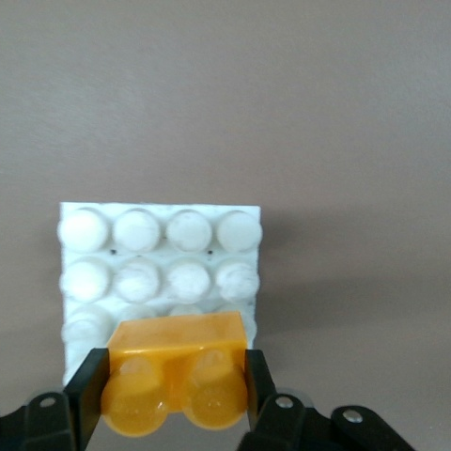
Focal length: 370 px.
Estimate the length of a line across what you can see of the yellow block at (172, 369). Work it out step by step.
True span ≈ 4.3 cm
Edges: (169, 316), (176, 411)
Apparent span = √((176 - 169)² + (411 - 316)²) = 95 px
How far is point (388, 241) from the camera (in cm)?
26.2
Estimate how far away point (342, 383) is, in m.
0.278
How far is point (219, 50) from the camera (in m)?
0.227
